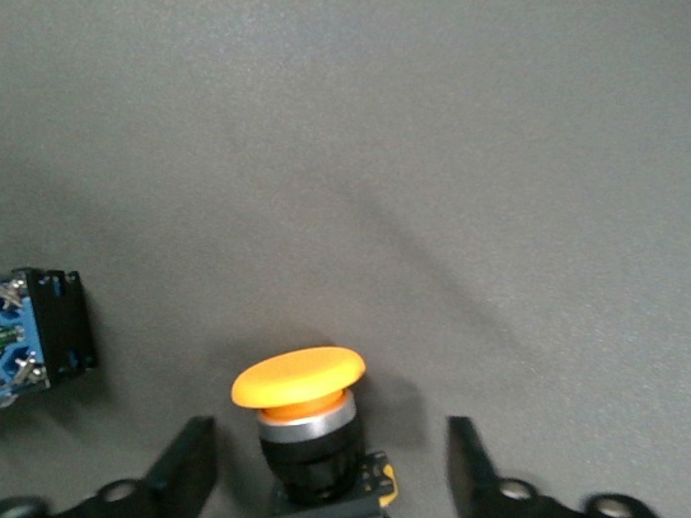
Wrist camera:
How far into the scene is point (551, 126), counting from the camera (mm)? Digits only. 169
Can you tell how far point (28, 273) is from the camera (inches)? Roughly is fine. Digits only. 5
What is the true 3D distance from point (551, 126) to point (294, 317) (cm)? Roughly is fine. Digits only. 11
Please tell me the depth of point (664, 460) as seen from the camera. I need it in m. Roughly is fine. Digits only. 0.17
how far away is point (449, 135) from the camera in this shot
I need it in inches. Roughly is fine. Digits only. 7
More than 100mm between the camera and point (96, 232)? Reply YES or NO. YES
